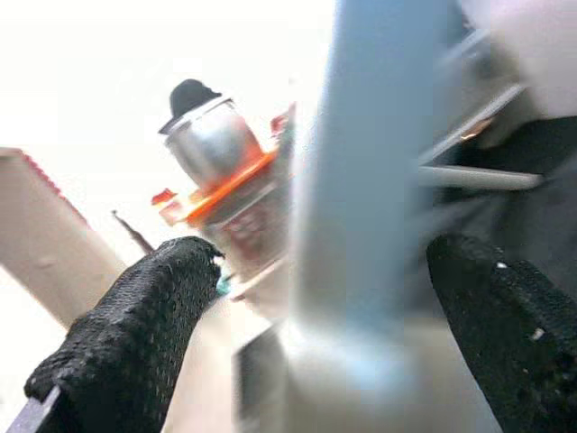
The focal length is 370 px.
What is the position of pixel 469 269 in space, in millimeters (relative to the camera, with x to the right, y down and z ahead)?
(40, 11, 80)

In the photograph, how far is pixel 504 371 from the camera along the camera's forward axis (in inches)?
2.81

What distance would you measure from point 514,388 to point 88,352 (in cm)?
7.4

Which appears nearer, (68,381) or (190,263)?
(68,381)

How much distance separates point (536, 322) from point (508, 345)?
0.034 feet

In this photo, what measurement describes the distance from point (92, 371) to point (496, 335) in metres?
0.073

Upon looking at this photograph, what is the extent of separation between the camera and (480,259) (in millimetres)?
77

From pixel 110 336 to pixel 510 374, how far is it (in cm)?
7.2

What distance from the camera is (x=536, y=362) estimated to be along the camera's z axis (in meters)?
0.062

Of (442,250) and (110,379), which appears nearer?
(110,379)

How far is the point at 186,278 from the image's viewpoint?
0.084m

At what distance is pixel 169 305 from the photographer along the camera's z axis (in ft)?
0.244

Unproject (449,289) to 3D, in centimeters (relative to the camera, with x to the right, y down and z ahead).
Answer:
(4.1, 1.8, 9.1)

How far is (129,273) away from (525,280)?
7.8 centimetres

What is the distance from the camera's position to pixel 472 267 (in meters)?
0.079

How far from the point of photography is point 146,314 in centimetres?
6.5

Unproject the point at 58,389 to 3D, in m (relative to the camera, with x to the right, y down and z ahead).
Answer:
(-0.032, 0.024, 0.053)

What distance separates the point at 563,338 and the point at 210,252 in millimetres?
78

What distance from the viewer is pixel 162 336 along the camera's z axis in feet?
0.228

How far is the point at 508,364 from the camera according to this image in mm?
70
